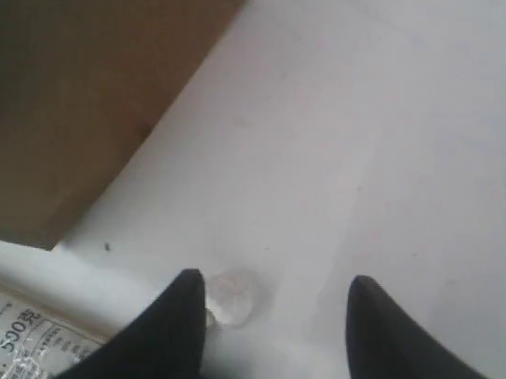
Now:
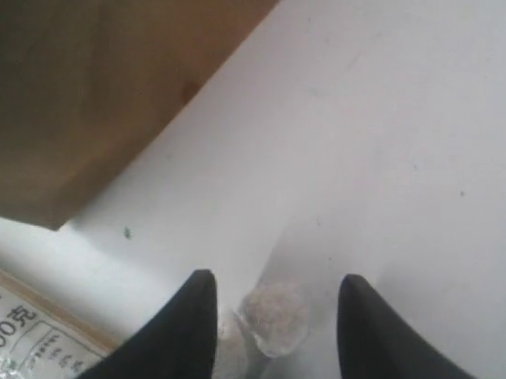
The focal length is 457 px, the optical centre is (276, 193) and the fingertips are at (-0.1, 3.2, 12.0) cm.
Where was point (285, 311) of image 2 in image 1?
[234, 291]
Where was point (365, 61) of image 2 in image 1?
[281, 97]
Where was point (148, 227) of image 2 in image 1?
[125, 241]
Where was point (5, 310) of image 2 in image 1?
[16, 314]
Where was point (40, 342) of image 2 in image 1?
[45, 334]
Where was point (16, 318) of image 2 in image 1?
[25, 318]
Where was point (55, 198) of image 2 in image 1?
[47, 223]
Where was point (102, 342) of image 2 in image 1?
[95, 330]
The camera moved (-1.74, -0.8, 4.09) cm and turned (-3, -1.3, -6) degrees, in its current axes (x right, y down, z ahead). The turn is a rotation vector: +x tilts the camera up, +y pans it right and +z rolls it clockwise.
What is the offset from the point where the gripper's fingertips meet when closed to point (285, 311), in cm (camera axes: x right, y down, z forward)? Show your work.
Same point in image 1: (234, 291)
Lens distortion: small
Corrected for the turn = (234, 291) rotated by (3, 1.3, 6) degrees = (236, 262)
Parallax in x = 236 − 285 = -49 px
Pixels from centre = 236 − 276 = -40 px
Depth = (focal length × move right − pixels from centre × move ahead) ÷ parallax = (457 × (-1.74) − (-40) × 4.09) ÷ (-49) = (-795.18 − (-163.6)) ÷ (-49) = -631.58 ÷ (-49) = 12.9 cm
Right of the camera = (x − centre x) × depth ÷ focal length = (285 − 276) × 12.9 ÷ 457 = 0.3 cm
Down from the camera = (y − centre y) × depth ÷ focal length = (311 − 193) × 12.9 ÷ 457 = 3.3 cm
Offset = (right, down, depth) − fingertips = (0.3, 3.3, 12.9) − (-0.1, 3.2, 12.0) = (0.4, 0.1, 0.9) cm
Would closing now pinch that exact spot? maybe
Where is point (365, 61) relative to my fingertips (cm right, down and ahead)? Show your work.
Same point in image 1: (281, 97)
Lens distortion: small
Corrected for the turn = (281, 97) rotated by (3, 1.3, 6) degrees = (303, 73)
Parallax in x = 303 − 365 = -62 px
Pixels from centre = 303 − 276 = 27 px
Depth = (focal length × move right − pixels from centre × move ahead) ÷ parallax = (457 × (-1.74) − 27 × 4.09) ÷ (-62) = (-795.18 − 110.43) ÷ (-62) = -905.61 ÷ (-62) = 14.6 cm
Right of the camera = (x − centre x) × depth ÷ focal length = (365 − 276) × 14.6 ÷ 457 = 2.8 cm
Down from the camera = (y − centre y) × depth ÷ focal length = (61 − 193) × 14.6 ÷ 457 = -4.2 cm
Offset = (right, down, depth) − fingertips = (2.8, -4.2, 14.6) − (-0.1, 3.2, 12.0) = (2.9, -7.4, 2.6) cm
Would closing now pinch that exact spot? no
